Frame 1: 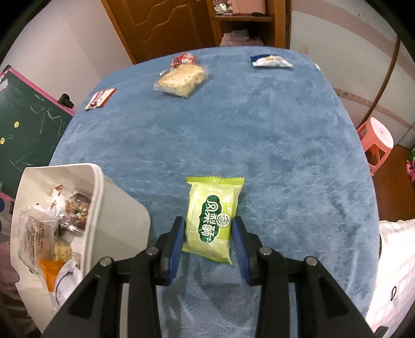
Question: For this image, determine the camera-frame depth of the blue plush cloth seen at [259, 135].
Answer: The blue plush cloth seen at [259, 135] sits about 17.2 cm away.

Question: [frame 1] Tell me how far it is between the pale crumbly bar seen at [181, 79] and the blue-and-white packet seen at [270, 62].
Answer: Somewhere around 16.7 cm.

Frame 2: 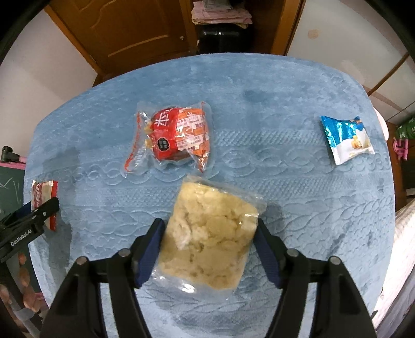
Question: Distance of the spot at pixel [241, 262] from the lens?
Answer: Depth: 9.7 cm.

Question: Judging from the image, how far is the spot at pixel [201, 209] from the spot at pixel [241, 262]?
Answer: About 4.7 cm, straight-line.

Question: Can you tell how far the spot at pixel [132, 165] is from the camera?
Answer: The camera is 12.9 cm from the spot at pixel [132, 165].

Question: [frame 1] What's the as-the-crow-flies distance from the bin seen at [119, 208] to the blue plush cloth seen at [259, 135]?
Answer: It comes to 15.9 cm.

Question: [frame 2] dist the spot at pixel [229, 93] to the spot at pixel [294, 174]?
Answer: About 9.4 cm, straight-line.

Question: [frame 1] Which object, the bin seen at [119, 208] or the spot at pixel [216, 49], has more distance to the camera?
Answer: The more distant is the spot at pixel [216, 49].

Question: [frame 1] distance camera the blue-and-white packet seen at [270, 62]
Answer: Maybe 21.7 cm.

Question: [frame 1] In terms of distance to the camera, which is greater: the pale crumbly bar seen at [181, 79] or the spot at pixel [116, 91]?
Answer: That's the spot at pixel [116, 91].

